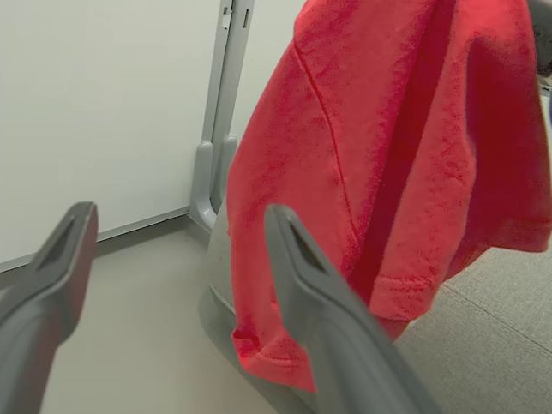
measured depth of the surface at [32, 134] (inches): 22.4
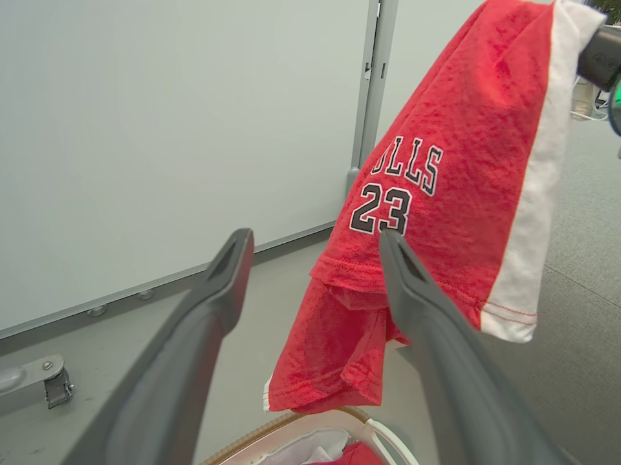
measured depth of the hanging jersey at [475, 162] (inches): 6.2
